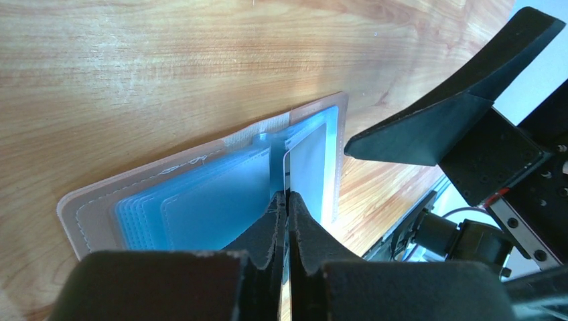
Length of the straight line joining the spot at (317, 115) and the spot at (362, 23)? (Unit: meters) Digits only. 0.065
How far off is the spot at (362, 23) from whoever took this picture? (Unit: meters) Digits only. 0.175
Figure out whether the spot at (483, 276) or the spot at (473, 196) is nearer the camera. spot at (483, 276)
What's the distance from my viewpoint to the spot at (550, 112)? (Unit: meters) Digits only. 0.156
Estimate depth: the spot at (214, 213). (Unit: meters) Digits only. 0.128
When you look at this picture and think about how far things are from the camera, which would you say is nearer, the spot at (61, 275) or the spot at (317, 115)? spot at (61, 275)
